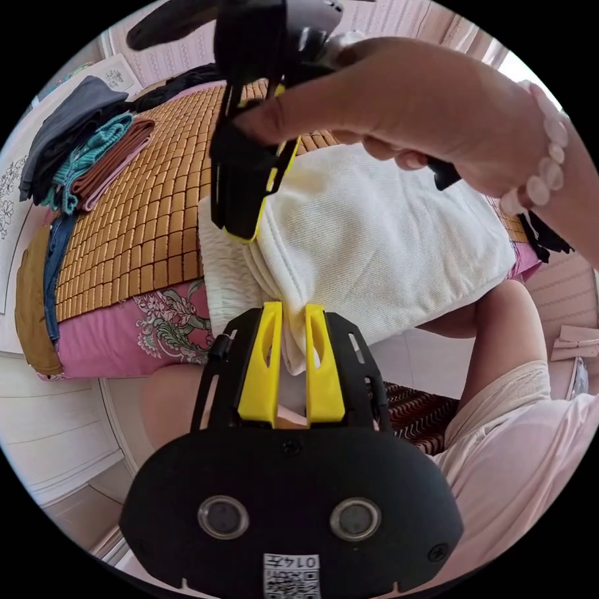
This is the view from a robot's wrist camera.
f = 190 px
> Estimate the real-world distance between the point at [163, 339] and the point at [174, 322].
My estimate is 3.5 cm.
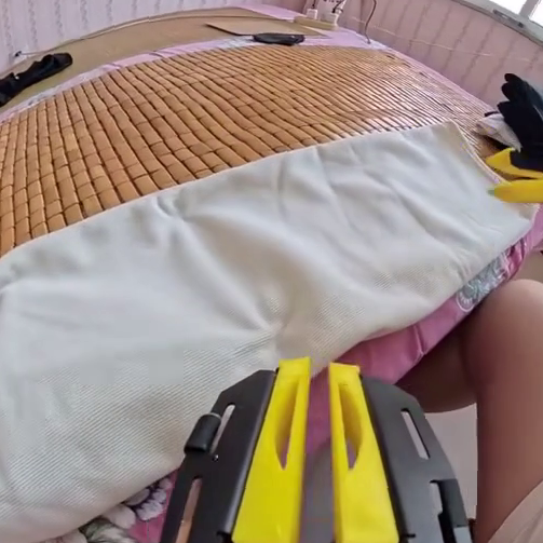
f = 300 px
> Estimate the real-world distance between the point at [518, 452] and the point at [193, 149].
My estimate is 57.6 cm.
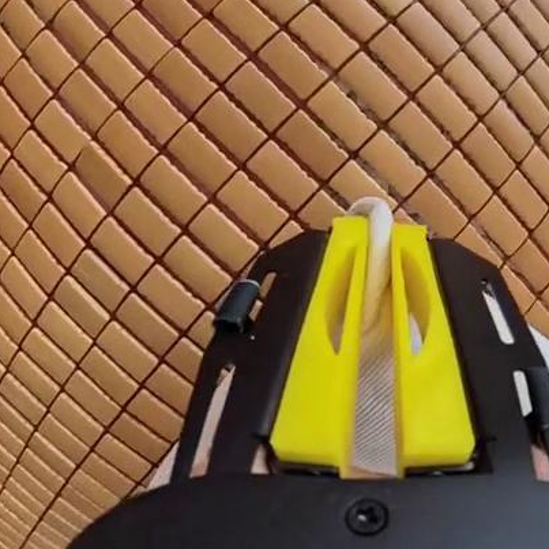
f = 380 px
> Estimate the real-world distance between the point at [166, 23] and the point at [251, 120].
My estimate is 7.4 cm.
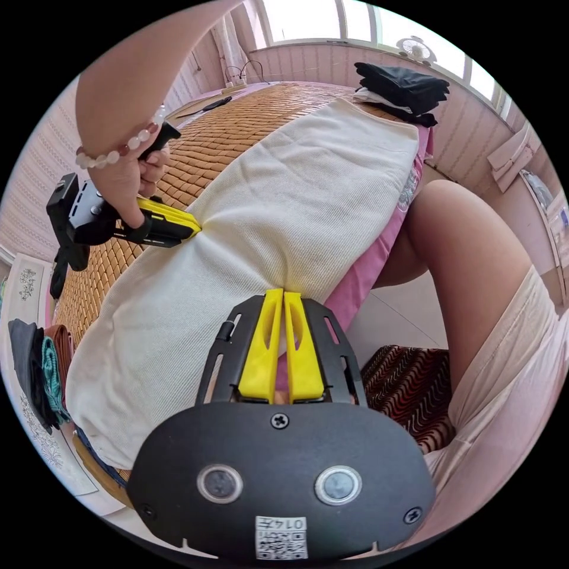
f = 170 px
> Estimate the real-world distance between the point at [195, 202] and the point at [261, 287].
My estimate is 19.5 cm.
